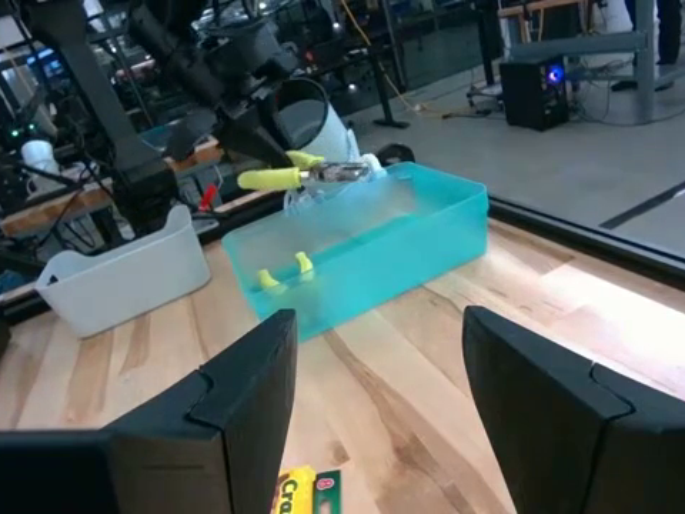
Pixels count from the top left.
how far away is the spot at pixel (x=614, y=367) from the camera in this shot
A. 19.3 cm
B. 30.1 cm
B

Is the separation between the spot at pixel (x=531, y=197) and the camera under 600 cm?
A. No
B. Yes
B

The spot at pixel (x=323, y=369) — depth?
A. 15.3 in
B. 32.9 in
A

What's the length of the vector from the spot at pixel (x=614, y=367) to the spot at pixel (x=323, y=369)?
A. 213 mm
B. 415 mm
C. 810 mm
A

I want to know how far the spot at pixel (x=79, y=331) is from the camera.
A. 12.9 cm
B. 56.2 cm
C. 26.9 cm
B

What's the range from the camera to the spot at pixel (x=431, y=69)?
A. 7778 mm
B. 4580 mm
B

